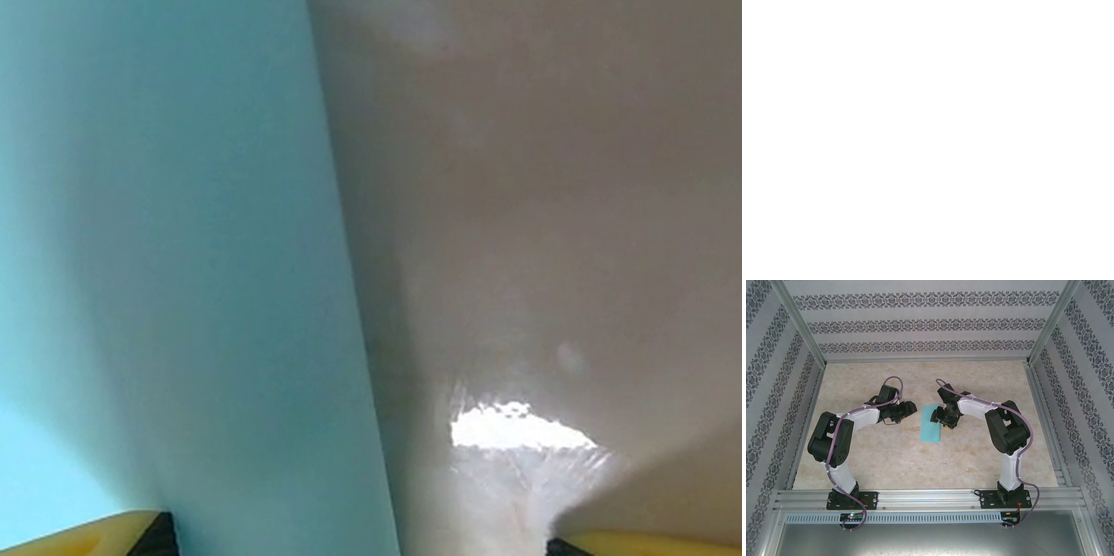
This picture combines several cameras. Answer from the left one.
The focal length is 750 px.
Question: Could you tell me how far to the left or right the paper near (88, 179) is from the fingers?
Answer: 1.3 inches to the left

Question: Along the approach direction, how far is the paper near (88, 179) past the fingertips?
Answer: about 0.4 inches

